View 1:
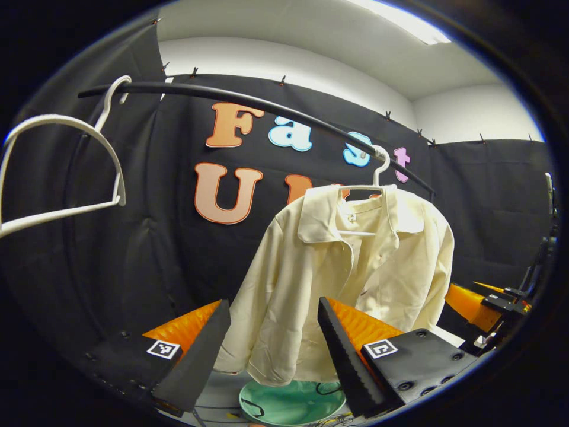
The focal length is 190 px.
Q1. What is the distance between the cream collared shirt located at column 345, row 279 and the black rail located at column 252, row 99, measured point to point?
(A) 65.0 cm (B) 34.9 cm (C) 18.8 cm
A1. (B)

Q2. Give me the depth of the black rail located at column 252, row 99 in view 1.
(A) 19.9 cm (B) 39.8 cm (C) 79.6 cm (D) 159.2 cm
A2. (A)

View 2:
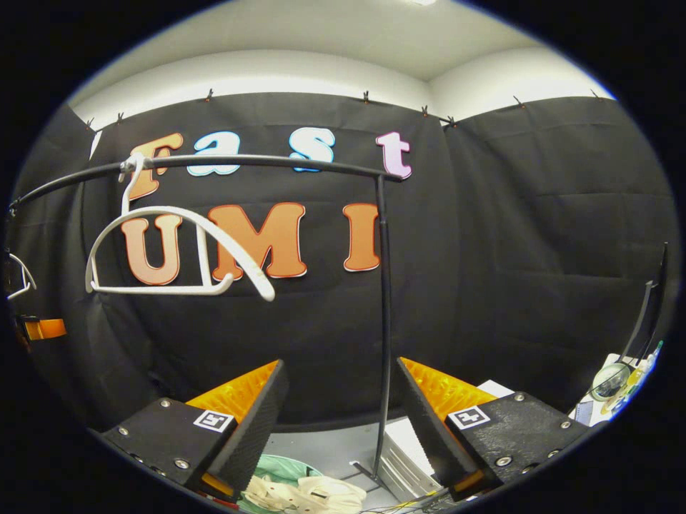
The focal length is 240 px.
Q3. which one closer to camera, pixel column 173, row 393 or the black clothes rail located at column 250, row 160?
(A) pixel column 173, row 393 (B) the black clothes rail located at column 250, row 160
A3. (B)

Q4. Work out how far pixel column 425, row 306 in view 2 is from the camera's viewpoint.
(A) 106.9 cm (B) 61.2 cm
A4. (A)

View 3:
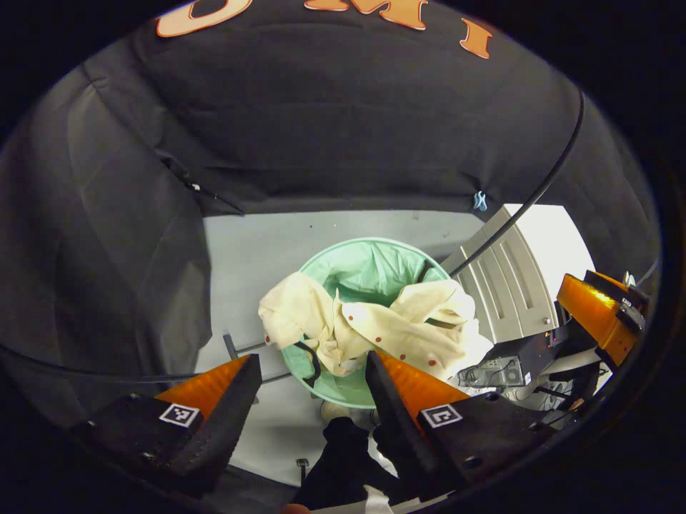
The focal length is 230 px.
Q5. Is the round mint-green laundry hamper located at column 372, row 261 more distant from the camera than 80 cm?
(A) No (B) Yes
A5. (A)

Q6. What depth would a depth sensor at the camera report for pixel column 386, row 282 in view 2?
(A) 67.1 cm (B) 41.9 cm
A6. (B)

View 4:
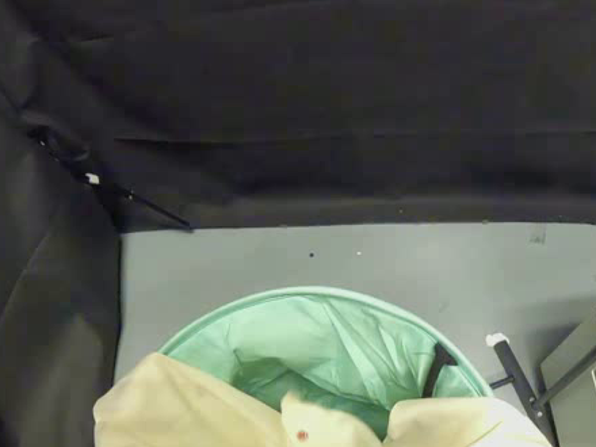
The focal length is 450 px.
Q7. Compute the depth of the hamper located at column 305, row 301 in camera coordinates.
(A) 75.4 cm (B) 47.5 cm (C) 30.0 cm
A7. (B)

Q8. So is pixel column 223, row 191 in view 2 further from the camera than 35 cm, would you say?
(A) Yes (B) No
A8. (A)

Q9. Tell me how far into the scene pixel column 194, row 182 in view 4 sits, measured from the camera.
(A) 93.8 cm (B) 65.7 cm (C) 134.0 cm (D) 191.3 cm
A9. (A)

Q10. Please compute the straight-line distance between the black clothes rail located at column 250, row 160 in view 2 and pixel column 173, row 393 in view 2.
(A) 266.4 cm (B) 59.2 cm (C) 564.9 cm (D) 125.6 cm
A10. (D)

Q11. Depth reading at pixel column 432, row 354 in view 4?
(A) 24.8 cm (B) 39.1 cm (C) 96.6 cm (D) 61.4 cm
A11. (B)

